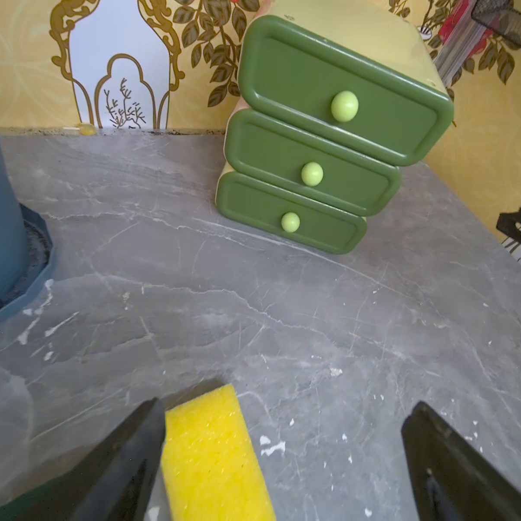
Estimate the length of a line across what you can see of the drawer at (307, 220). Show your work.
Real size ≈ 19.5 cm
Opposite edges: (217, 189), (360, 239)
Size in the image = √((360 - 217)² + (239 - 189)²) = 151 px
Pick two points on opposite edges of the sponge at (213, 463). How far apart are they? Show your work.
Real size ≈ 6.9 cm
Opposite edges: (163, 478), (253, 452)
Size in the image = √((253 - 163)² + (478 - 452)²) = 94 px
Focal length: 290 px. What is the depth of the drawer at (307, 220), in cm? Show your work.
Depth = focal length · real size / size in the image = 290 · 19.5 / 151 = 37.5 cm
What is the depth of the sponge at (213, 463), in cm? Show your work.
Depth = focal length · real size / size in the image = 290 · 6.9 / 94 = 21.3 cm
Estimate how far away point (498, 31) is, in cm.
57.9
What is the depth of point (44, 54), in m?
0.355
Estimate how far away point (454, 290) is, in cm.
46.5
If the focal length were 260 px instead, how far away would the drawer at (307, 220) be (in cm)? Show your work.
Depth = focal length · real size / size in the image = 260 · 19.5 / 151 = 33.6 cm
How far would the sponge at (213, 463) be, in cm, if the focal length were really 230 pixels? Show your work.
Depth = focal length · real size / size in the image = 230 · 6.9 / 94 = 16.9 cm
